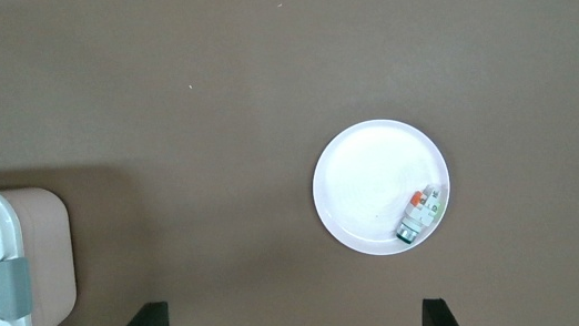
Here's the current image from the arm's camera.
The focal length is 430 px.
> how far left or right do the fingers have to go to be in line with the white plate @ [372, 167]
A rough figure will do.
Around 81 millimeters to the right.
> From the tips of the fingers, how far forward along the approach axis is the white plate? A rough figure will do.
The white plate: 432 millimeters.
